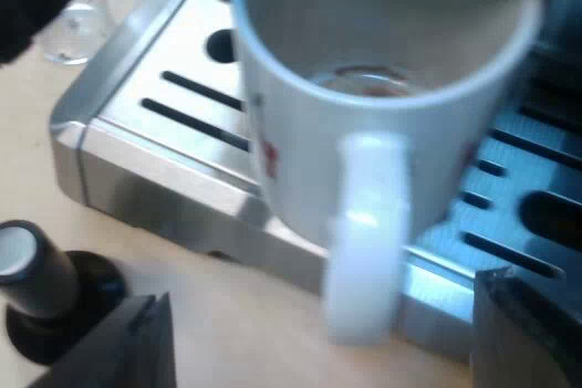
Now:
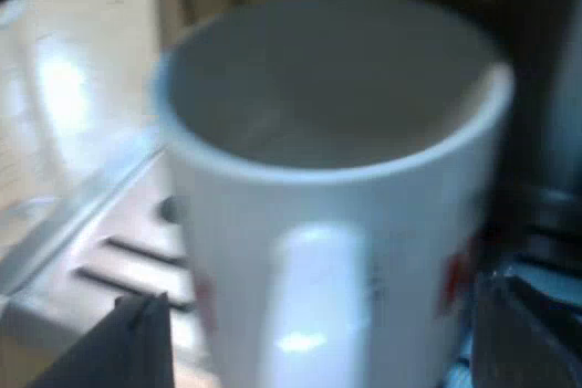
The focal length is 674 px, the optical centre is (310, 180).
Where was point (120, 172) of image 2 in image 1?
[166, 2]
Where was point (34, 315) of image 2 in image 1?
[112, 140]
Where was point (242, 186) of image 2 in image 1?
[315, 103]
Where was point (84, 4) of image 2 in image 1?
out of view
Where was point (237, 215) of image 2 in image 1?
[308, 119]
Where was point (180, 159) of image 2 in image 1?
[265, 74]
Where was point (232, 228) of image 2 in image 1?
[303, 126]
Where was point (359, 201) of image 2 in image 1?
[405, 118]
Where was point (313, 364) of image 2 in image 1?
[367, 243]
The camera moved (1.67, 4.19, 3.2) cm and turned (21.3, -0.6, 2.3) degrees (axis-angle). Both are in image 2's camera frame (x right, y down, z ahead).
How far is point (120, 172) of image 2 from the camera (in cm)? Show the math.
Same point in image 1: (166, 2)
Lens distortion: small
Without the rotation = (166, 2) rotated by (-21.3, 0.6, -2.3) degrees = (175, 263)
Disparity in y = 263 − 172 = 91 px
Pixels from centre = 263 − 180 = 83 px
Depth = (focal length × move down − pixels from centre × move ahead) / disparity = (674 × 4.19 − 83 × 3.2) / 91 = (2824.06 − 265.6) / 91 = 2558.46 / 91 = 28.1 cm
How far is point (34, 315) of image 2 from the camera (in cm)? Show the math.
Same point in image 1: (112, 140)
Lens distortion: small
Without the rotation = (112, 140) rotated by (-21.3, 0.6, -2.3) degrees = (114, 406)
Disparity in y = 406 − 315 = 91 px
Pixels from centre = 406 − 180 = 226 px
Depth = (focal length × move down − pixels from centre × move ahead) / disparity = (674 × 4.19 − 226 × 3.2) / 91 = (2824.06 − 723.2) / 91 = 2100.86 / 91 = 23.1 cm
